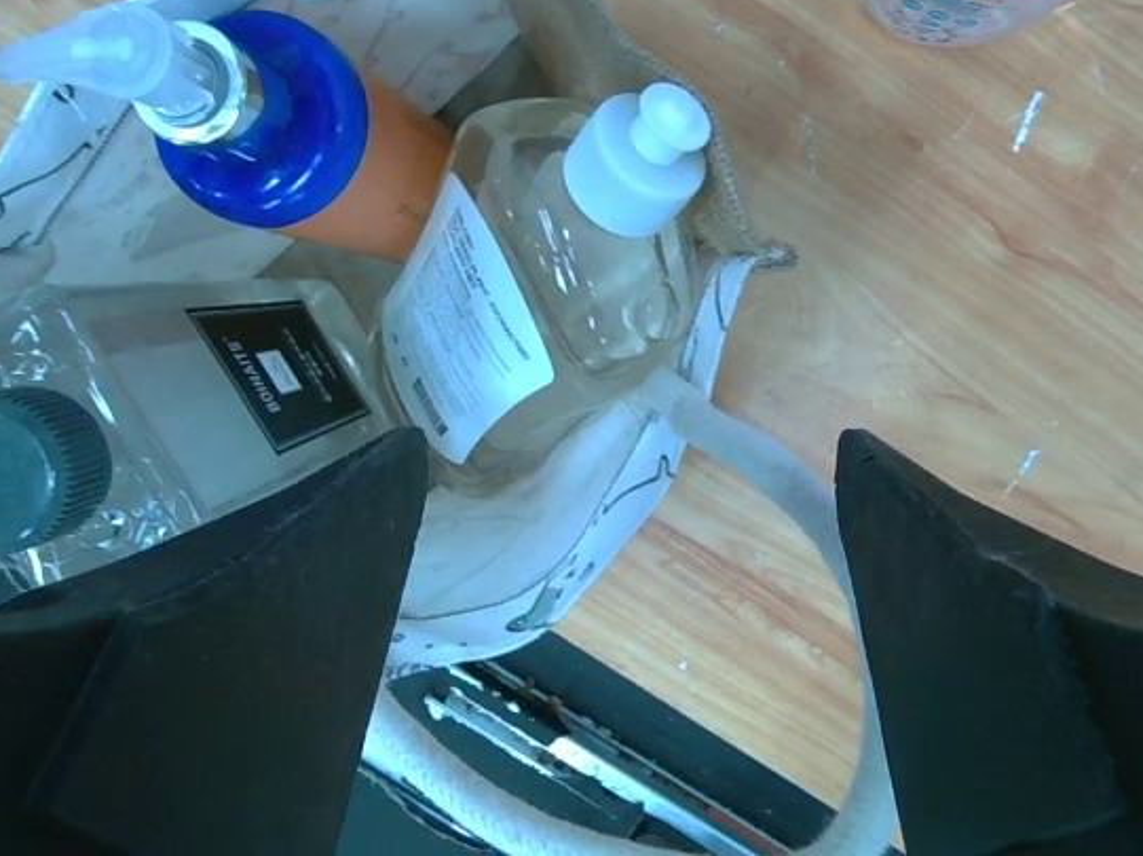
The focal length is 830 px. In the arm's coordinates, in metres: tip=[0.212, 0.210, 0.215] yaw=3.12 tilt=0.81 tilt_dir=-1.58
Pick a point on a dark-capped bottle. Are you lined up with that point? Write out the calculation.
Dark-capped bottle: at (184, 370)
Spot straight below the gripper: (641, 404)
Error right in the image ≈ -0.124 m
Error up in the image ≈ 0.007 m
Image right, in the arm's axes = (cos(yaw), sin(yaw)) = (cos(3.12), sin(3.12)) = (-1.000, 0.022)
Image up, in the arm's axes = (-sin(yaw), cos(yaw)) = (-0.022, -1.000)
Move = error right × image right + error up × image up = -0.124 × (-1.000, 0.022) + 0.007 × (-0.022, -1.000) = (0.124, -0.010) m
Target = tip + move = (0.212, 0.210) + (0.124, -0.010) = (0.336, 0.200) m
Length of the move = √(0.124² + (-0.010)²) = 0.124 m
Lined up (within 0.02 m)? 0.124 ≥ 0.02, so no
